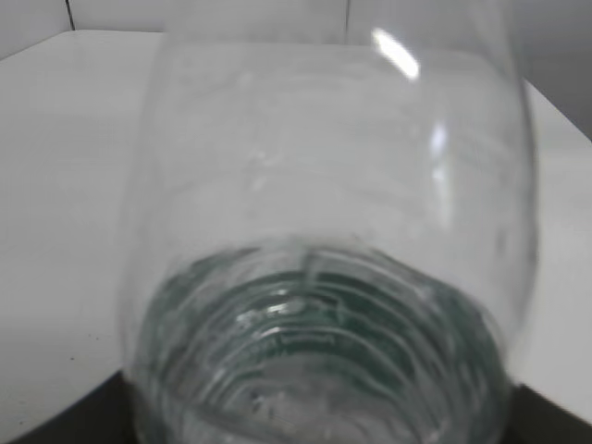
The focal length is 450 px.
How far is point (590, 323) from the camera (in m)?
0.210
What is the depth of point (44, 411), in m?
0.167
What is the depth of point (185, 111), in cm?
38.5
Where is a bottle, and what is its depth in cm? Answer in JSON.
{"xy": [329, 208], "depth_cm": 27.1}
